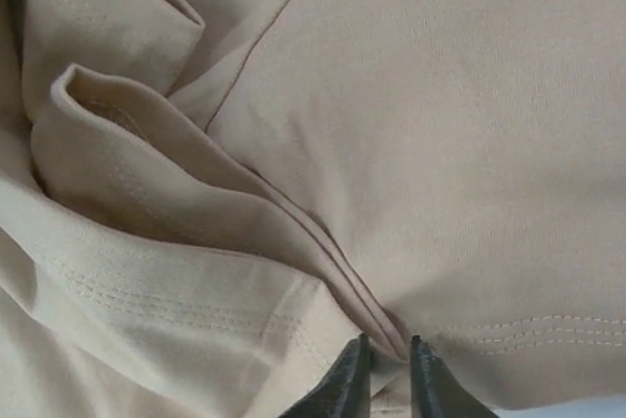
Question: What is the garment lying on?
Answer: It seems to be lying on a pale, plain surface, only a little of which is visible.

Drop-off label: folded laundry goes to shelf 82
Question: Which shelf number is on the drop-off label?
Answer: The label says shelf 82.

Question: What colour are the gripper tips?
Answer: Dark grey

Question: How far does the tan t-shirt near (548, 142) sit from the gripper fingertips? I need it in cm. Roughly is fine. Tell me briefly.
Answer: Close to 7 cm.

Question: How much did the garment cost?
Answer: The photo can't tell me what the garment cost.

